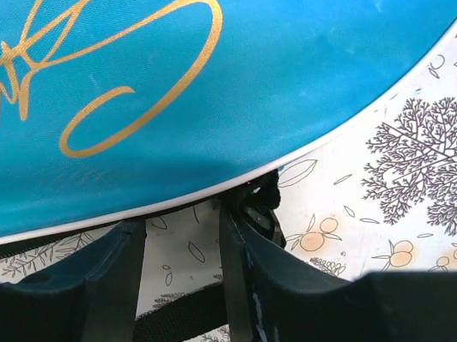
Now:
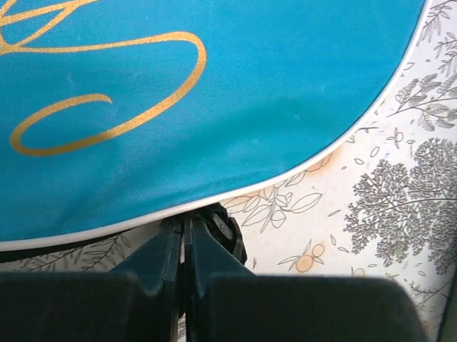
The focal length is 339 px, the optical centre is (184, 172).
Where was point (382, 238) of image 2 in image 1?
[435, 200]
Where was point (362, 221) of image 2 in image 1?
[392, 183]
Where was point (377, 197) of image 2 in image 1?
[413, 150]
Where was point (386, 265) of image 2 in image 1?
[450, 233]
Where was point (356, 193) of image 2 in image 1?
[373, 150]
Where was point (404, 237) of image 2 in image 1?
out of view
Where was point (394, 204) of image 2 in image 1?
[448, 154]
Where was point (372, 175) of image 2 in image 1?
[396, 123]
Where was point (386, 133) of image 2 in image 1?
hidden
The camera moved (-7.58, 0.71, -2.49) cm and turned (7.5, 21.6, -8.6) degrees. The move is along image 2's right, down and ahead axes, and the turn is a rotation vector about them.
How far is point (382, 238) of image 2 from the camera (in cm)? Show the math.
Same point in image 1: (435, 200)
Lens distortion: small
With the camera's turn undone = (435, 200) rotated by (-7.5, -21.6, 8.6) degrees = (269, 260)
Shift in x = 269 - 382 = -113 px
Pixels from centre = 269 - 184 = 85 px
Depth = (focal length * move right - pixels from centre * move ahead) / shift = (339 * (-7.58) - 85 * (-2.49)) / (-113) = (-2569.62 - (-211.65)) / (-113) = -2357.97 / (-113) = 20.9 cm
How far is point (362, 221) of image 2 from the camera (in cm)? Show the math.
Same point in image 1: (392, 183)
Lens distortion: small
With the camera's turn undone = (392, 183) rotated by (-7.5, -21.6, 8.6) degrees = (239, 242)
Shift in x = 239 - 362 = -123 px
Pixels from centre = 239 - 184 = 55 px
Depth = (focal length * move right - pixels from centre * move ahead) / shift = (339 * (-7.58) - 55 * (-2.49)) / (-123) = (-2569.62 - (-136.95)) / (-123) = -2432.67 / (-123) = 19.8 cm
